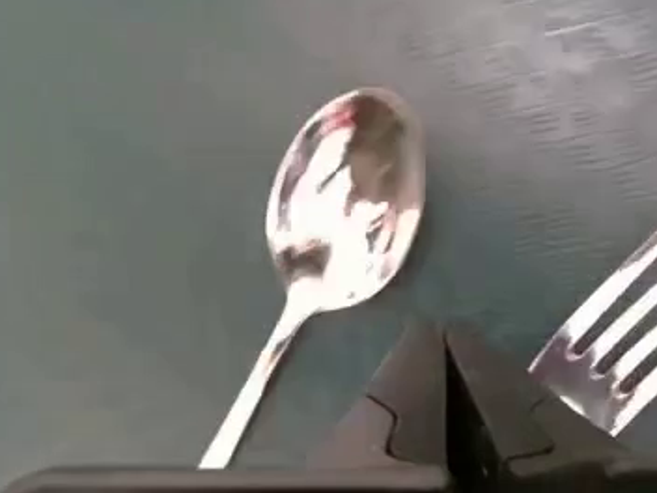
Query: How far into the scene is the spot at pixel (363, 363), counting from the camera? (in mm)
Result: 157
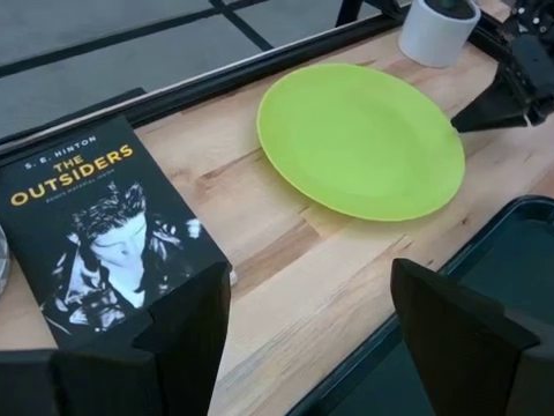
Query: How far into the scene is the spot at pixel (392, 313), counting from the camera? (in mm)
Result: 345
